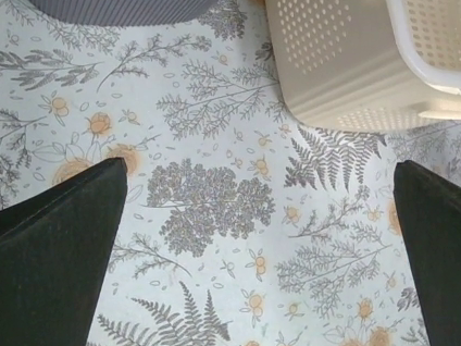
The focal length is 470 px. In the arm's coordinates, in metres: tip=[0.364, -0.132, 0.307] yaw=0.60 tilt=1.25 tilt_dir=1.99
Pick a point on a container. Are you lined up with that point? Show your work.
Container: at (426, 27)
Going straight down, the gripper lands at: (99, 229)
Offset right in the picture ≈ 0.301 m
Offset up in the picture ≈ 0.218 m
Picture right, in the arm's axes = (cos(yaw), sin(yaw)) = (cos(0.60), sin(0.60)) = (0.825, 0.565)
Picture up, in the arm's axes = (-sin(yaw), cos(yaw)) = (-0.565, 0.825)
Move = offset right · picture right + offset up · picture up = 0.301 · (0.825, 0.565) + 0.218 · (-0.565, 0.825) = (0.125, 0.350) m
New position = tip + move = (0.364, -0.132) + (0.125, 0.350) = (0.489, 0.218) m
Length of the move = √(0.125² + 0.350²) = 0.372 m
Lined up (within 0.02 m)? 0.372 ≥ 0.02, so no
